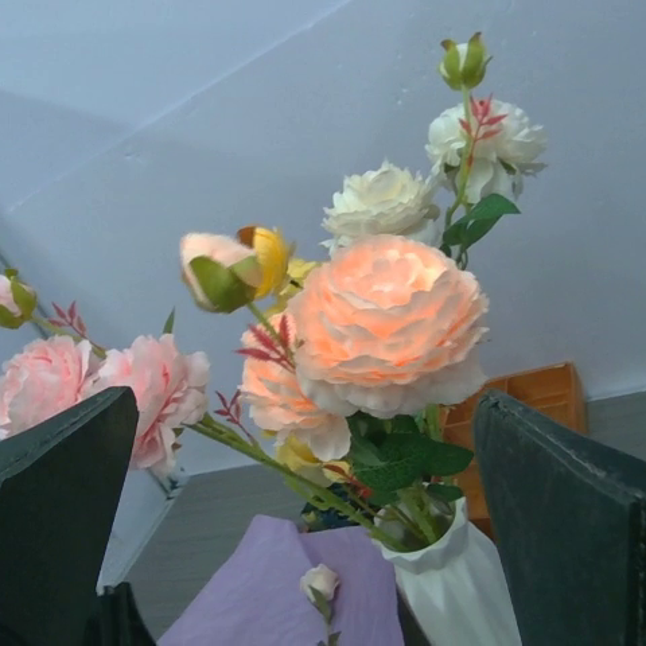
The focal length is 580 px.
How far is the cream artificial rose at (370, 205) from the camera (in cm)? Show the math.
Real size ≈ 6.1 cm
Endpoints: (326, 208), (431, 202)
Size in pixels = √((431 - 326)² + (208 - 202)²) = 105 px
Depth = focal length · real size / size in pixels = 580 · 6.1 / 105 = 33.7 cm
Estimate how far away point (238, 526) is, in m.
0.926
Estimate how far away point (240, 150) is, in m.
0.783
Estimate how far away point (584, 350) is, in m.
0.767
